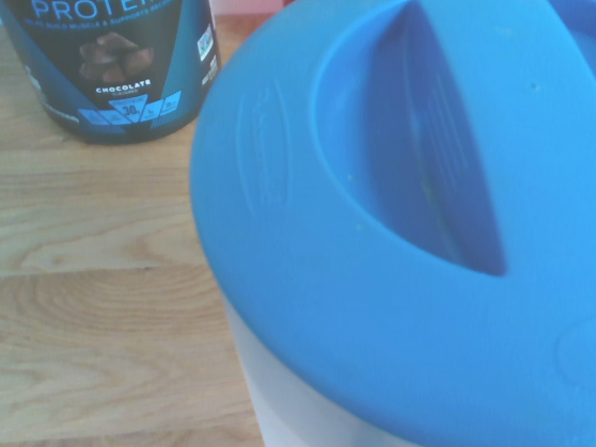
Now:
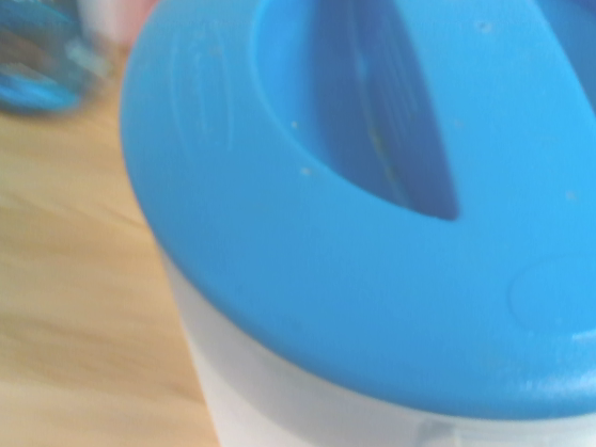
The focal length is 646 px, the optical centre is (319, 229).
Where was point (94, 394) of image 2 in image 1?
out of view
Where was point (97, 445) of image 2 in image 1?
out of view
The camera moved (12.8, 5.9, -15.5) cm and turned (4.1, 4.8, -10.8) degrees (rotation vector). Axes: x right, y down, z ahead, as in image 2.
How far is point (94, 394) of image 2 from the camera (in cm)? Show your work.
Same point in image 1: out of view, so can't triangulate
Estimated depth: about 44.2 cm
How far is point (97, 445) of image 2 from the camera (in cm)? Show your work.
Same point in image 1: out of view, so can't triangulate
Estimated depth: about 42.2 cm
